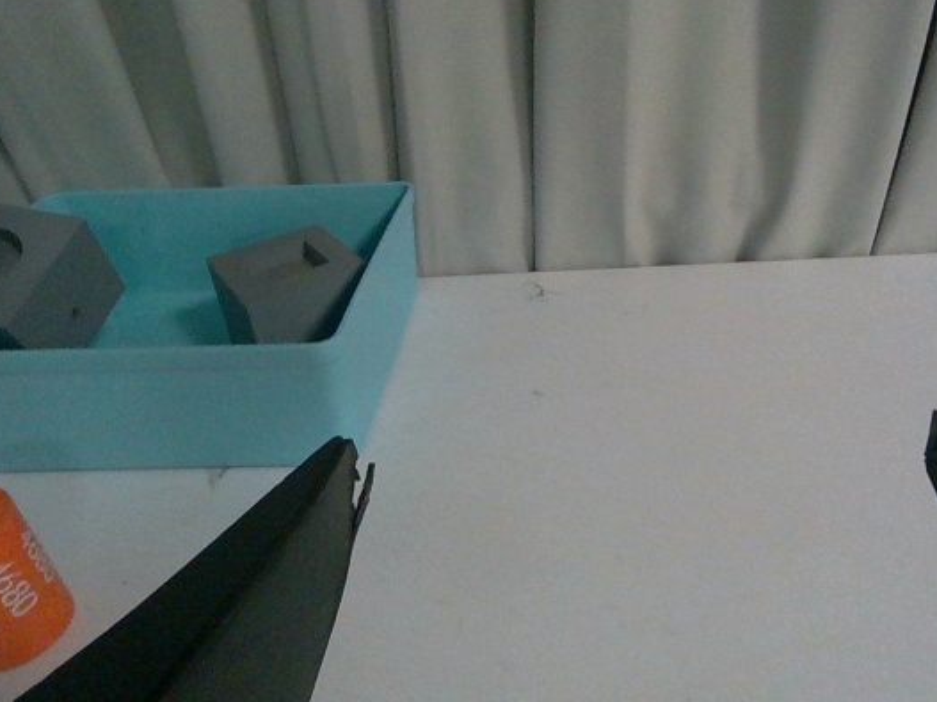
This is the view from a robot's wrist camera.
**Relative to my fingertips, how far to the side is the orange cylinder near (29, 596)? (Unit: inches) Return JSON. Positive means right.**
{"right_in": -10.4}

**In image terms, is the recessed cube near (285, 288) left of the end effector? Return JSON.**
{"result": true}

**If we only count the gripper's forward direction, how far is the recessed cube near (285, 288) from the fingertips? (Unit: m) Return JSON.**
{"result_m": 0.347}

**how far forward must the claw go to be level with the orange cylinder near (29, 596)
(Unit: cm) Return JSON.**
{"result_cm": 14.1}

